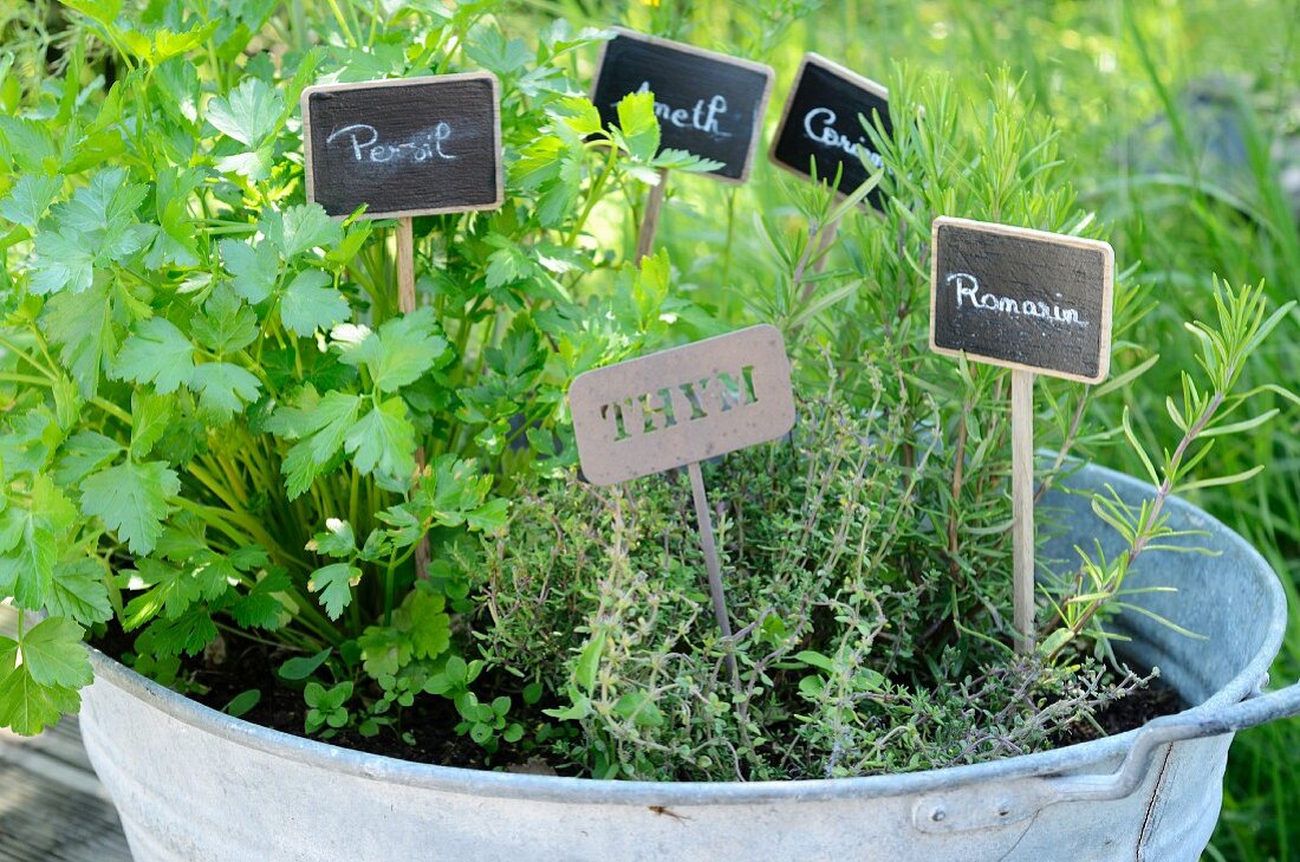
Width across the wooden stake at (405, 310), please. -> Something like 0.7 cm.
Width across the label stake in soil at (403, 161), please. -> Something like 9.0 cm.
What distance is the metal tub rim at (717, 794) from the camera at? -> About 76.7 cm from the camera.
